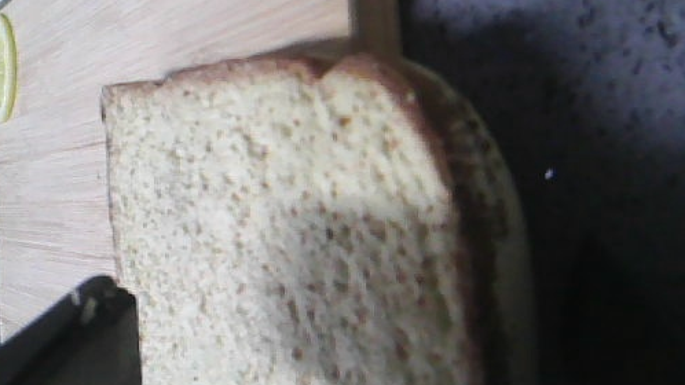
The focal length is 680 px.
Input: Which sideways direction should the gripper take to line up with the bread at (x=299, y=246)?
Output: Left.
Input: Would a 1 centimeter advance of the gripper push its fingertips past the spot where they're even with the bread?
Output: Nope.
